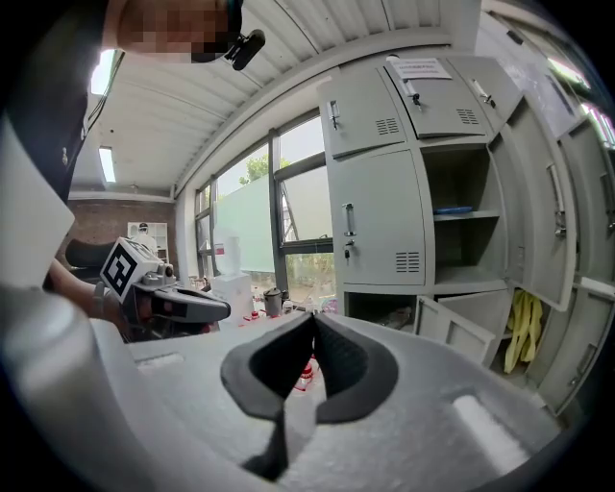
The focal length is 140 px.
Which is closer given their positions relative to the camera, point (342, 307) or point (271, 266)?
point (342, 307)

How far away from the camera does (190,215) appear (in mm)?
2834

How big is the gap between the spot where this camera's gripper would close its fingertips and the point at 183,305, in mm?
153

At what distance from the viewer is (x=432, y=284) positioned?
0.348 metres

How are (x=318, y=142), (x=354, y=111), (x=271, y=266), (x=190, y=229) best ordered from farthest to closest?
(x=190, y=229) > (x=271, y=266) > (x=318, y=142) > (x=354, y=111)

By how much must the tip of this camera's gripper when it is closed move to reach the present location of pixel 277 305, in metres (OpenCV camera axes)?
(-0.324, 0.575, 1.247)

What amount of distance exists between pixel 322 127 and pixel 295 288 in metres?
1.538

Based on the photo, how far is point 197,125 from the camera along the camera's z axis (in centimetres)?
144.5

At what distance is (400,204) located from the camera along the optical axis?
1.284 feet

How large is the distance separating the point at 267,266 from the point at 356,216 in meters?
1.534

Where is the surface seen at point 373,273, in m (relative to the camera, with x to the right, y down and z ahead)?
(0.202, 0.102, 0.441)

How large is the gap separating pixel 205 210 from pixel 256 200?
5.581 feet

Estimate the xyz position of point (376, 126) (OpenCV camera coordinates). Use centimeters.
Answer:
(22.6, -39.8, 39.7)

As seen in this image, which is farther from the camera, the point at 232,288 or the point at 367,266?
the point at 232,288

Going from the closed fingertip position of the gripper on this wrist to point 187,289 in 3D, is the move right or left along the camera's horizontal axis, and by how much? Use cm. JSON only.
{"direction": "left", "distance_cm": 19.0}

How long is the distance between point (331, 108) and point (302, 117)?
4.382 feet

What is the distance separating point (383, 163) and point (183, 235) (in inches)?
157.63

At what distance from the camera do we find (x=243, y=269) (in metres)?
2.033

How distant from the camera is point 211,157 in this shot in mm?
1932

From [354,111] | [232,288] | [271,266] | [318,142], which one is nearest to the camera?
[354,111]

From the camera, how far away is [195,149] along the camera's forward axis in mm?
1950

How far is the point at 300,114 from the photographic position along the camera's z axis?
1.395 metres

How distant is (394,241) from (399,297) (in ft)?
1.785

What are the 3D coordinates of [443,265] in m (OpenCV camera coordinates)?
(0.623, 0.112, 0.537)

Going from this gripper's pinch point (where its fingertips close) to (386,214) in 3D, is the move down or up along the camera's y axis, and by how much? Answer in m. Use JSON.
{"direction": "up", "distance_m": 0.136}

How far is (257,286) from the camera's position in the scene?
1866mm

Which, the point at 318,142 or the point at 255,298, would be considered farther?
the point at 255,298
